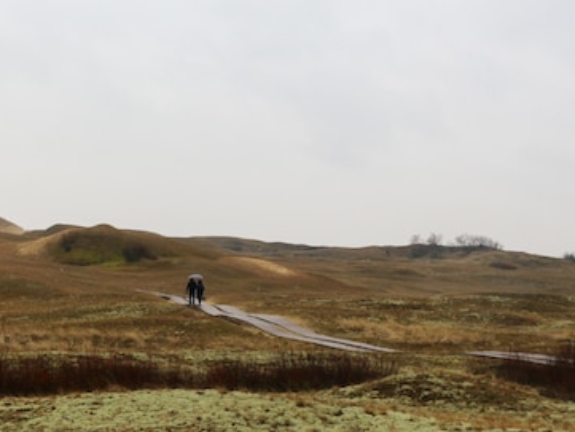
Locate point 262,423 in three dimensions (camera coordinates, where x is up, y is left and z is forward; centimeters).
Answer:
(-561, 70, 2048)

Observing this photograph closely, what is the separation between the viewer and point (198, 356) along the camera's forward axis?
3696cm

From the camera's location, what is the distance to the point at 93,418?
21134 millimetres

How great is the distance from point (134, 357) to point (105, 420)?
44.6 feet

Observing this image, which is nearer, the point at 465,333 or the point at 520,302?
the point at 465,333

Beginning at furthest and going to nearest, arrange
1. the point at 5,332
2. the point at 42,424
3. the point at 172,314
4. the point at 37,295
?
the point at 37,295
the point at 172,314
the point at 5,332
the point at 42,424

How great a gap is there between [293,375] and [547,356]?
1613 cm

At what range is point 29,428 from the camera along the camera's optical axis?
67.2 ft

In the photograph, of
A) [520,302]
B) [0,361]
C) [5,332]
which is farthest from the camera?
[520,302]

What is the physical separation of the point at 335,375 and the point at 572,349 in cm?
1624

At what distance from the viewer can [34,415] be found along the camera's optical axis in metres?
21.7

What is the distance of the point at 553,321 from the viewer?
67237 mm

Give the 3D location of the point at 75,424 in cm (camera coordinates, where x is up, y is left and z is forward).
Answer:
(-580, 588, 2052)

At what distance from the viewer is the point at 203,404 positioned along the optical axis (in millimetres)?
22266

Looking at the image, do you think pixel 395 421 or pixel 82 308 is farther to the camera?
pixel 82 308

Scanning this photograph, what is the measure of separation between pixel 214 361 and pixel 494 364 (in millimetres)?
13575

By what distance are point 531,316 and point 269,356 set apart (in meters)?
38.7

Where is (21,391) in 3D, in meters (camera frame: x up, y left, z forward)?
(-6.58, 9.95, 27.48)

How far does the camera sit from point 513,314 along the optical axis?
68.3 m

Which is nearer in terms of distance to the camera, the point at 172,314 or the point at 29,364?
the point at 29,364

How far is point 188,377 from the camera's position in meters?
31.4

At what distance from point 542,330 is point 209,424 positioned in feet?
151

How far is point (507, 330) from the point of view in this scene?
58904 millimetres
